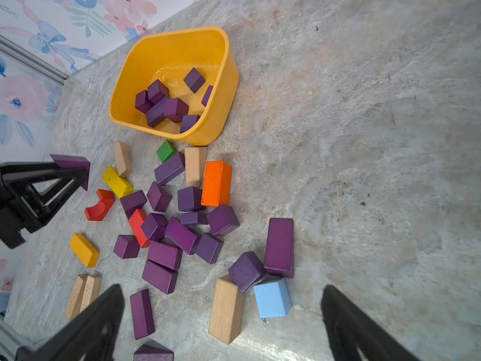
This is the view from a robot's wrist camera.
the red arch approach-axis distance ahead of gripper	31cm.
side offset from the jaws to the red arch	28cm left.
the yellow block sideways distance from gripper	24cm left.
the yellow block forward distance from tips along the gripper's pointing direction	33cm.
